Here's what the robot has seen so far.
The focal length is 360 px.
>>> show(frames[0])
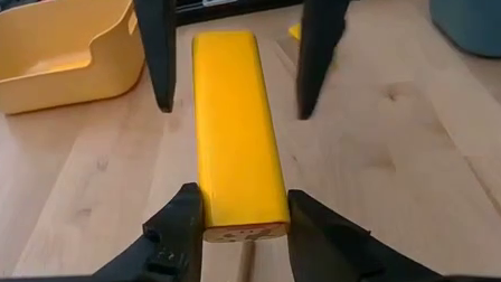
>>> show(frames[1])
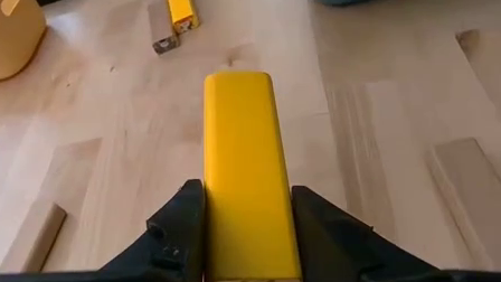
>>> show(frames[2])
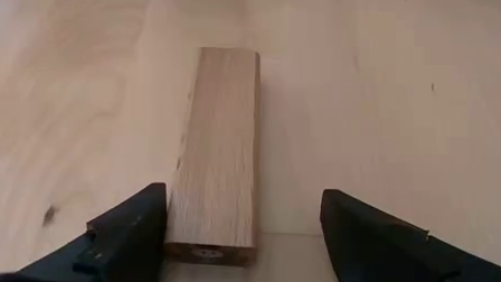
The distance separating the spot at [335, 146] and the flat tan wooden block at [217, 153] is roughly 3.9 centimetres.
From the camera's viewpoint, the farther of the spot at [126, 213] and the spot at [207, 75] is the spot at [207, 75].
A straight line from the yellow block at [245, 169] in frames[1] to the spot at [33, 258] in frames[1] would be 21.0 centimetres long.
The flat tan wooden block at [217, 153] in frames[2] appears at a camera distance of 10.4 centimetres.
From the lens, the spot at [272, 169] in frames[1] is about 10.7 centimetres away.
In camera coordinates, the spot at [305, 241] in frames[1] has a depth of 9.3 centimetres.
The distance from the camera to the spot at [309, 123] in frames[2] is 12.3 centimetres.
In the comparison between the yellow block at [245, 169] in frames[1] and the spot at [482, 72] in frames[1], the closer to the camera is the yellow block at [245, 169] in frames[1].
